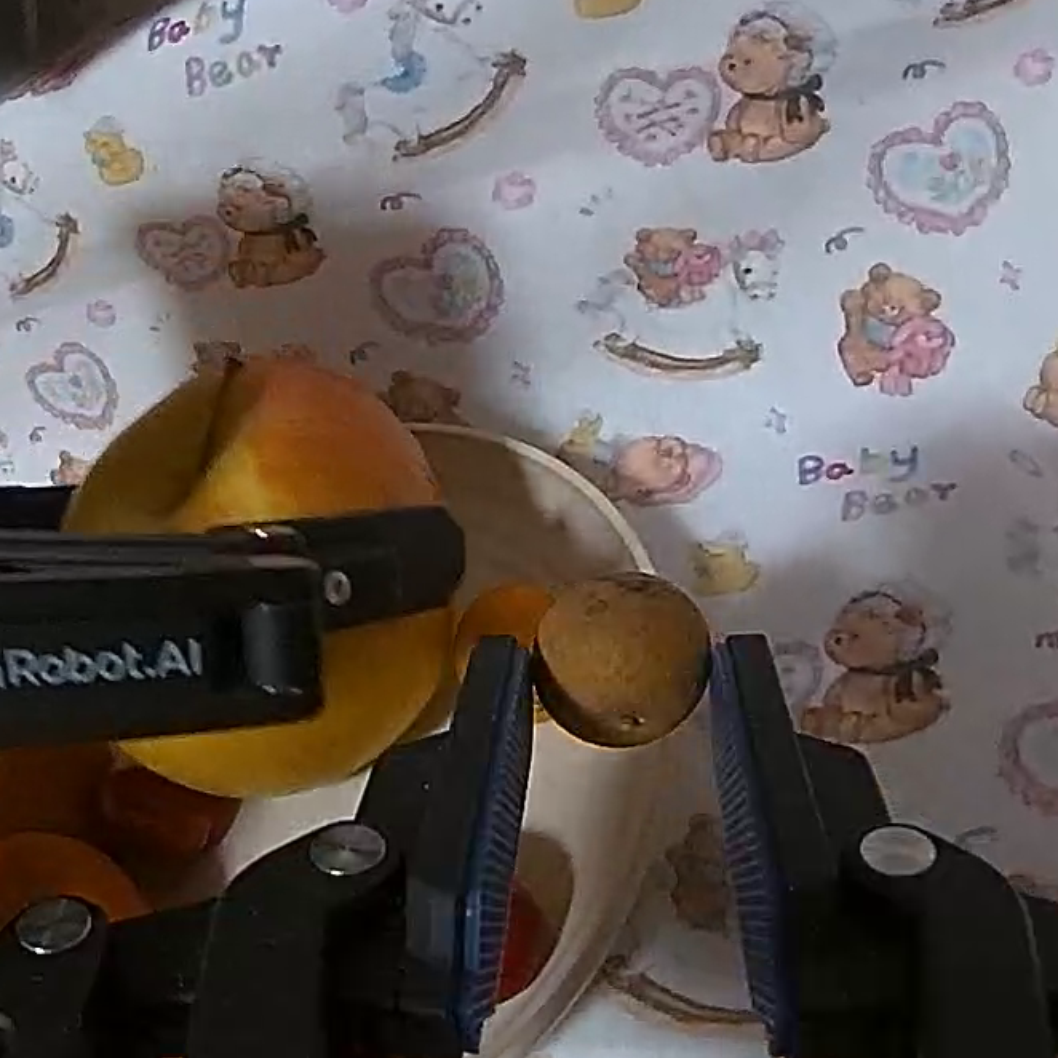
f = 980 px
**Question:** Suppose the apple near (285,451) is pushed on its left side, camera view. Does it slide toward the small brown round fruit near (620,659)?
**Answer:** yes

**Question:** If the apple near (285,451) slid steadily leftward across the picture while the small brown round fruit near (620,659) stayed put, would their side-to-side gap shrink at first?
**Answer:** no

